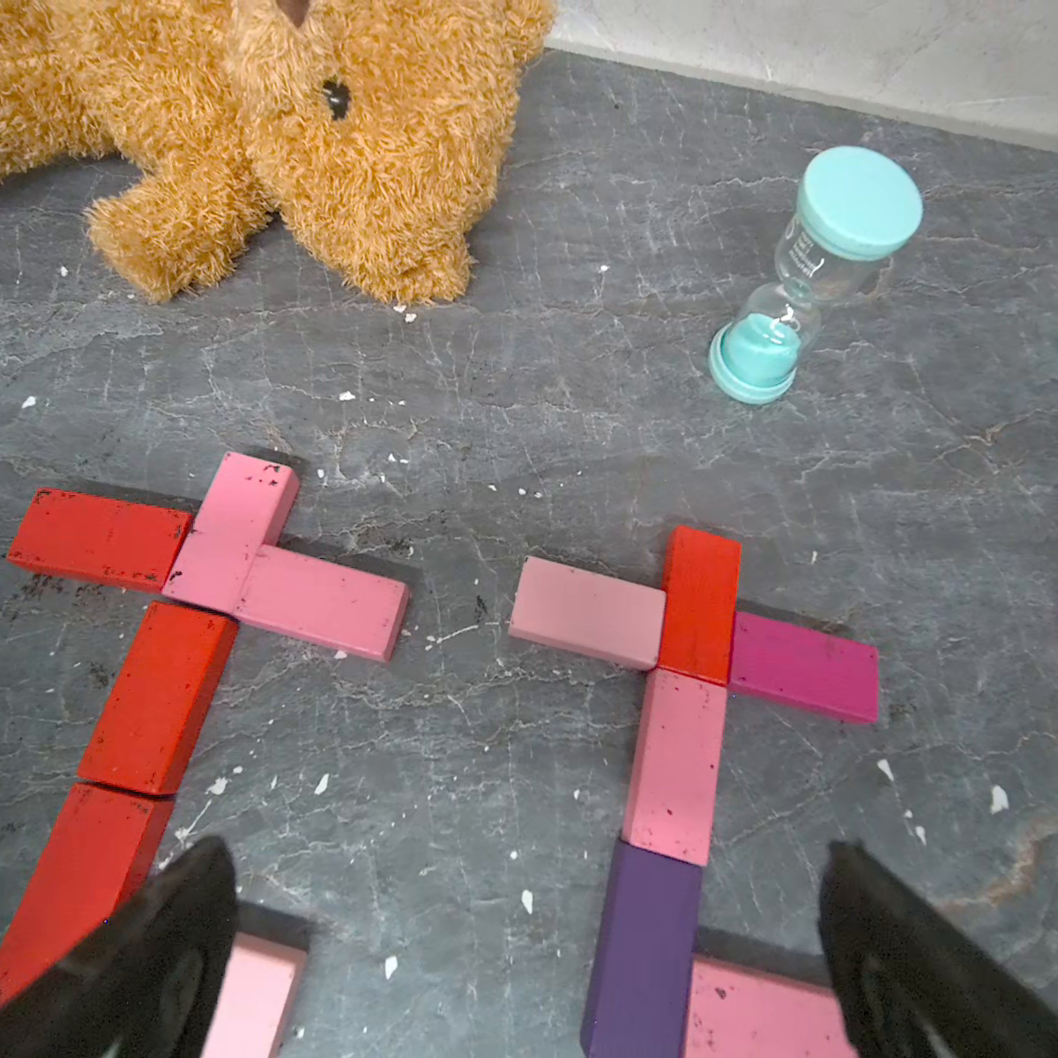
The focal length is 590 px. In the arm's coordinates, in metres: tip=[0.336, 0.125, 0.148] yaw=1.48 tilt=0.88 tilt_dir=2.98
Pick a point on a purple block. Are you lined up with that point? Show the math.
Purple block: at (641, 972)
Going straight down, the gripper lands at: (505, 833)
Error right in the picture ≈ 0.047 m
Error up in the picture ≈ -0.038 m
Picture right, in the arm's axes = (cos(yaw), sin(yaw)) = (cos(1.48), sin(1.48)) = (0.091, 0.996)
Picture up, in the arm's axes = (-sin(yaw), cos(yaw)) = (-0.996, 0.091)
Move = error right · picture right + error up · picture up = 0.047 · (0.091, 0.996) + (-0.038) · (-0.996, 0.091) = (0.042, 0.043) m
Goal = tip + move = (0.336, 0.125) + (0.042, 0.043) = (0.378, 0.168) m
Distance to move = √(0.042² + 0.043²) = 0.060 m
Lined up (within 0.02 m)? 0.060 ≥ 0.02, so no
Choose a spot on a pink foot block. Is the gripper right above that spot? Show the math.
Pink foot block: at (594, 614)
Going straight down, the gripper lands at: (505, 833)
Error right in the picture ≈ 0.032 m
Error up in the picture ≈ 0.075 m
Picture right, in the arm's axes = (cos(yaw), sin(yaw)) = (cos(1.48), sin(1.48)) = (0.091, 0.996)
Picture up, in the arm's axes = (-sin(yaw), cos(yaw)) = (-0.996, 0.091)
Move = error right · picture right + error up · picture up = 0.032 · (0.091, 0.996) + 0.075 · (-0.996, 0.091) = (-0.072, 0.039) m
Goal = tip + move = (0.336, 0.125) + (-0.072, 0.039) = (0.264, 0.164) m
Distance to move = √((-0.072)² + 0.039²) = 0.082 m
Lined up (within 0.02 m)? 0.082 ≥ 0.02, so no
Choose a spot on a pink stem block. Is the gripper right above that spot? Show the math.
Pink stem block: at (247, 501)
Going straight down, the gripper lands at: (505, 833)
Error right in the picture ≈ -0.110 m
Error up in the picture ≈ 0.114 m
Picture right, in the arm's axes = (cos(yaw), sin(yaw)) = (cos(1.48), sin(1.48)) = (0.091, 0.996)
Picture up, in the arm's axes = (-sin(yaw), cos(yaw)) = (-0.996, 0.091)
Move = error right · picture right + error up · picture up = -0.110 · (0.091, 0.996) + 0.114 · (-0.996, 0.091) = (-0.124, -0.099) m
Goal = tip + move = (0.336, 0.125) + (-0.124, -0.099) = (0.212, 0.026) m
Distance to move = √((-0.124)² + (-0.099)²) = 0.159 m
Lined up (within 0.02 m)? 0.159 ≥ 0.02, so no
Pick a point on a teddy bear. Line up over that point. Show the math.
Teddy bear: at (317, 112)
Going straight down, the gripper lands at: (505, 833)
Error right in the picture ≈ -0.085 m
Error up in the picture ≈ 0.241 m
Picture right, in the arm's axes = (cos(yaw), sin(yaw)) = (cos(1.48), sin(1.48)) = (0.091, 0.996)
Picture up, in the arm's axes = (-sin(yaw), cos(yaw)) = (-0.996, 0.091)
Move = error right · picture right + error up · picture up = -0.085 · (0.091, 0.996) + 0.241 · (-0.996, 0.091) = (-0.248, -0.063) m
Goal = tip + move = (0.336, 0.125) + (-0.248, -0.063) = (0.088, 0.062) m
Distance to move = √((-0.248)² + (-0.063)²) = 0.256 m
Lined up before moving (within 0.02 m)? 0.256 ≥ 0.02, so no
